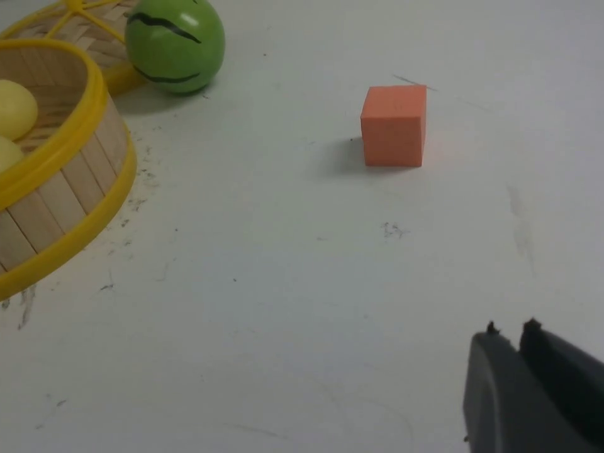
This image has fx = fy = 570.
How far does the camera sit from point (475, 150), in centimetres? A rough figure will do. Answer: Its depth is about 35 centimetres.
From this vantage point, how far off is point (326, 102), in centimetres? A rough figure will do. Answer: The camera is 42 centimetres from point (326, 102).
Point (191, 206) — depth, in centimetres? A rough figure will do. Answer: 36 centimetres or so.
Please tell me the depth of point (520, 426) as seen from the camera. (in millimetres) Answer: About 84 millimetres.
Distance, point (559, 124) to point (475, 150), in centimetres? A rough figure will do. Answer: Around 5 centimetres, point to point.
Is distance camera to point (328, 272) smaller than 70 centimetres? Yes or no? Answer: yes
